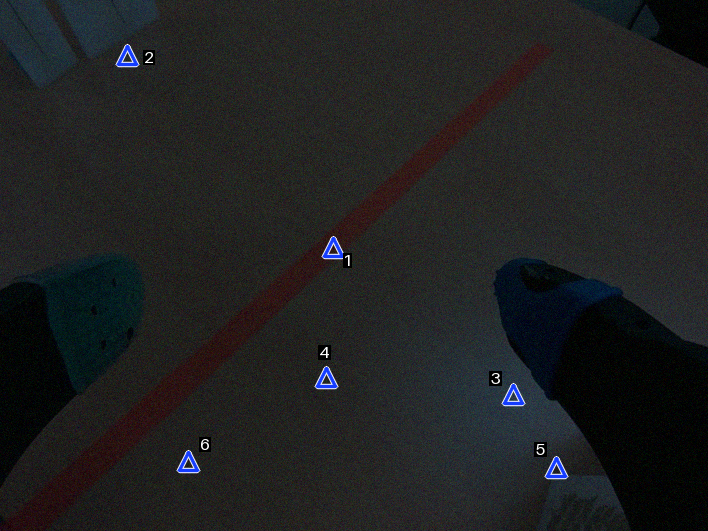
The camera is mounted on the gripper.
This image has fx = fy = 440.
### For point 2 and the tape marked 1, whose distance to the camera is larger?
It's point 2.

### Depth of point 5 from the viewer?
About 27.7 centimeters from the camera.

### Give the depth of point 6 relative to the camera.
Its depth is about 26.7 centimeters.

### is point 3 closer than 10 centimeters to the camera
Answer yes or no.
no

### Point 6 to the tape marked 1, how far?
17.7 centimeters or so.

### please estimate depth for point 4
Depth: 29.6 centimeters.

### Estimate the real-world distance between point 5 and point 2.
Around 51.7 centimeters, point to point.

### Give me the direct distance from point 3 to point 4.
It comes to 12.9 centimeters.

